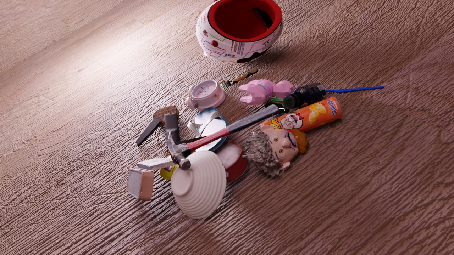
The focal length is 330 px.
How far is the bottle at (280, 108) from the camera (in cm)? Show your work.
Edge pixels: (266, 103), (288, 112)
Actual span across the line of sight ≈ 6.8 cm
Span in pixels = √((288 - 266)² + (112 - 103)²) = 24 px
Distance from the camera = focal length × actual span / span in pixels = 330 × 6.8 / 24 = 93.5 cm
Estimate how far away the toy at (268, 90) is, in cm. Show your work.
Edge pixels: (240, 99), (293, 86)
Actual span across the line of sight ≈ 17.4 cm
Span in pixels = √((293 - 240)² + (99 - 86)²) = 55 px
Distance from the camera = focal length × actual span / span in pixels = 330 × 17.4 / 55 = 104.4 cm
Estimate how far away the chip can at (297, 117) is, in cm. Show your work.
Edge pixels: (261, 130), (338, 102)
Actual span across the line of sight ≈ 22.4 cm
Span in pixels = √((338 - 261)² + (130 - 102)²) = 82 px
Distance from the camera = focal length × actual span / span in pixels = 330 × 22.4 / 82 = 90.1 cm
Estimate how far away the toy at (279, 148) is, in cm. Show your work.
Edge pixels: (258, 169), (302, 132)
Actual span across the line of sight ≈ 14.7 cm
Span in pixels = √((302 - 258)² + (169 - 132)²) = 57 px
Distance from the camera = focal length × actual span / span in pixels = 330 × 14.7 / 57 = 85.1 cm
